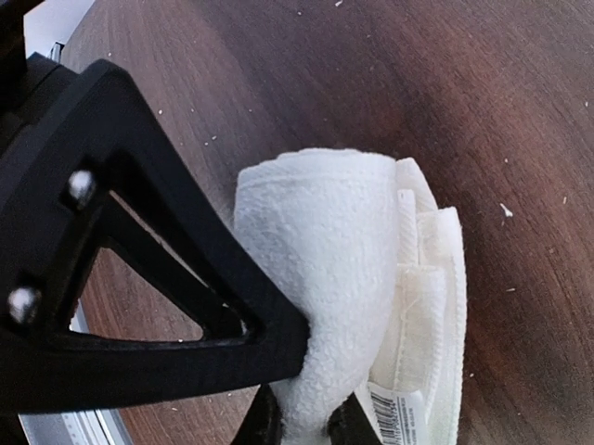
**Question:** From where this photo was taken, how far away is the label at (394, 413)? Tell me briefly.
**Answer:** About 0.10 m from the camera.

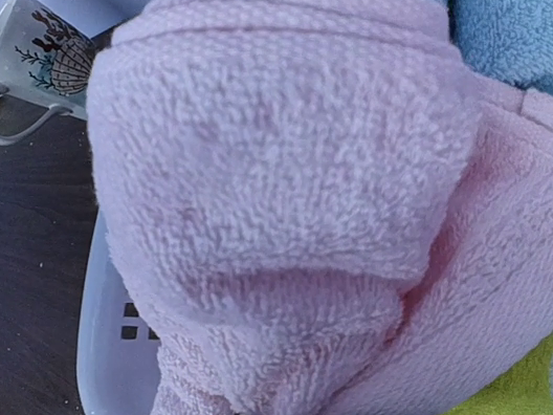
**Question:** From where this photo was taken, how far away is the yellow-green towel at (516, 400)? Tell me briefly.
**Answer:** About 0.09 m from the camera.

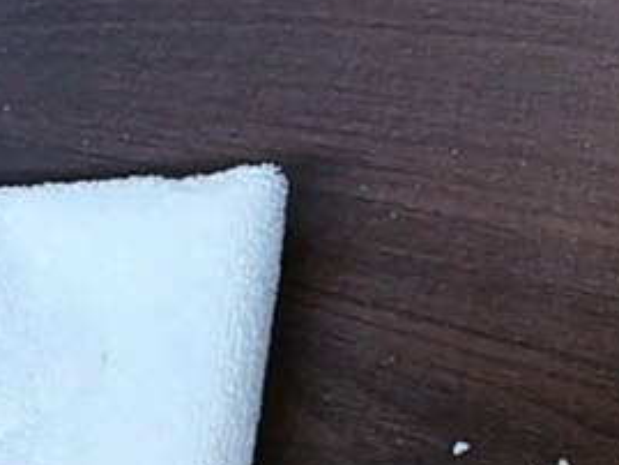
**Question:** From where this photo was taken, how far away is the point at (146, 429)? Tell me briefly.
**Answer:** About 0.16 m from the camera.

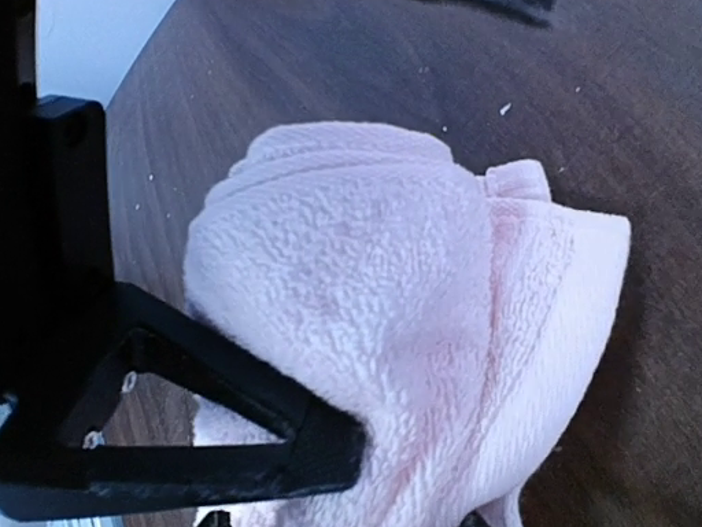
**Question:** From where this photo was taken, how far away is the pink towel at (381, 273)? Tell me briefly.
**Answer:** About 0.09 m from the camera.

